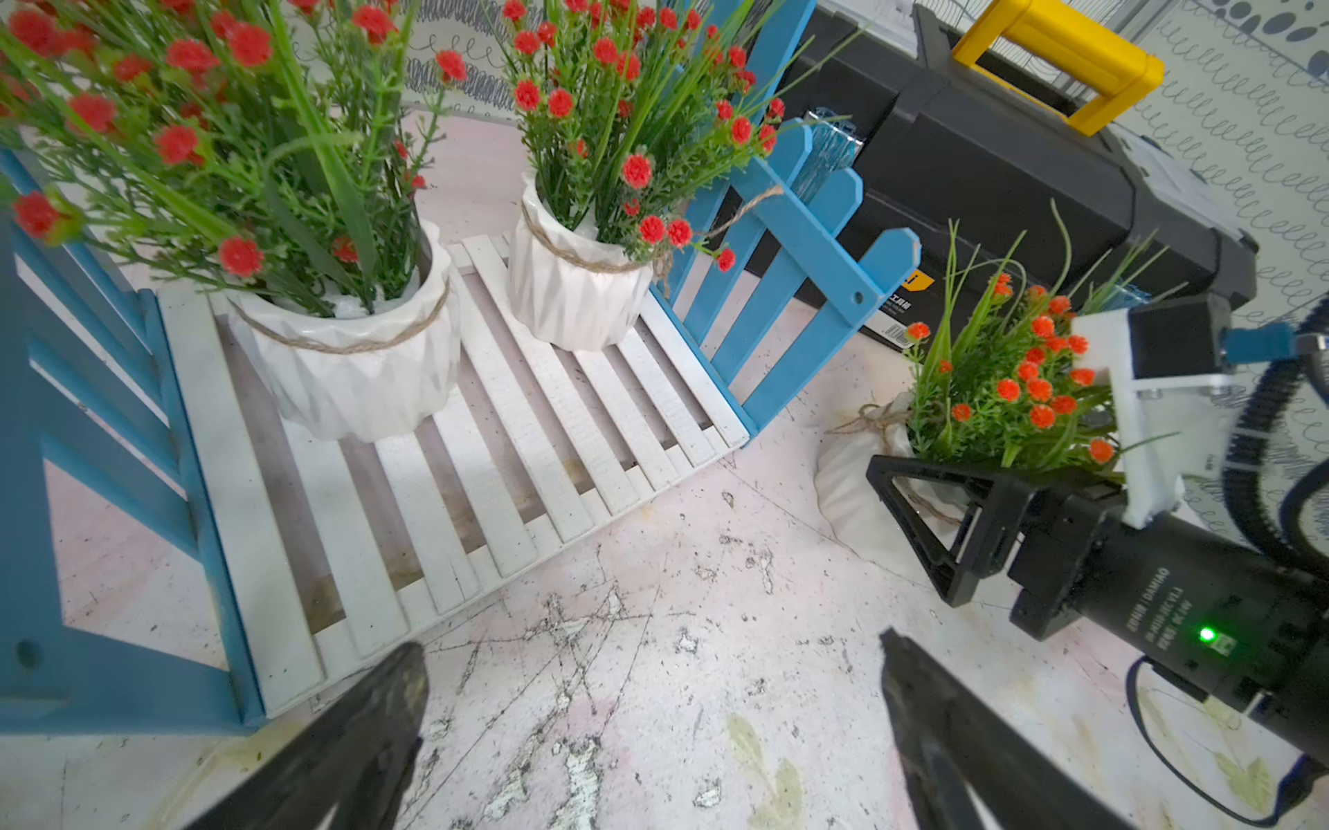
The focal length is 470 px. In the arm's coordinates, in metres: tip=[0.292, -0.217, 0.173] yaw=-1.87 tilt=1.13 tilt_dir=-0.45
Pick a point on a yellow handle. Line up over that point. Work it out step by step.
Yellow handle: pixel (1082, 47)
Where the gripper would land: (552, 728)
Gap right in the picture: about 0.274 m
Gap up in the picture: about 0.348 m
Picture right, in the arm's axes = (cos(yaw), sin(yaw)) = (cos(-1.87), sin(-1.87)) = (-0.295, -0.956)
Picture up, in the arm's axes = (-sin(yaw), cos(yaw)) = (0.956, -0.295)
Move = gap right * picture right + gap up * picture up = 0.274 * (-0.295, -0.956) + 0.348 * (0.956, -0.295) = (0.252, -0.365) m
Goal = tip + move = (0.292, -0.217) + (0.252, -0.365) = (0.544, -0.582) m
Distance to move = sqrt(0.252^2 + (-0.365)^2) = 0.444 m
Lined up before the move (within 0.02 m)? 0.444 >= 0.02, so no
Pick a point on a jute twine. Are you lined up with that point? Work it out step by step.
Jute twine: pixel (869, 419)
Where the gripper would land: (552, 728)
Gap right in the picture: about 0.179 m
Gap up in the picture: about 0.161 m
Picture right, in the arm's axes = (cos(yaw), sin(yaw)) = (cos(-1.87), sin(-1.87)) = (-0.295, -0.956)
Picture up, in the arm's axes = (-sin(yaw), cos(yaw)) = (0.956, -0.295)
Move = gap right * picture right + gap up * picture up = 0.179 * (-0.295, -0.956) + 0.161 * (0.956, -0.295) = (0.101, -0.219) m
Goal = tip + move = (0.292, -0.217) + (0.101, -0.219) = (0.393, -0.436) m
Distance to move = sqrt(0.101^2 + (-0.219)^2) = 0.241 m
Lined up (within 0.02 m)? 0.241 >= 0.02, so no
